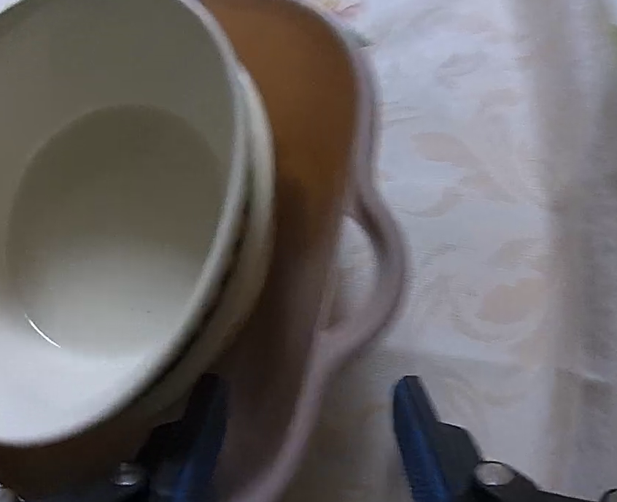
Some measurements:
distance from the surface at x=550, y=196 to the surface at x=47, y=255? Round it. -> 17 cm
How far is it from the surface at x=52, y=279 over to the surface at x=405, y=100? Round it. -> 14 cm
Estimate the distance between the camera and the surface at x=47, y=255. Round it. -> 13 cm
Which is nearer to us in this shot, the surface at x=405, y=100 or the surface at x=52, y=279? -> the surface at x=52, y=279
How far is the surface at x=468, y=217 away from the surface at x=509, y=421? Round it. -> 7 cm
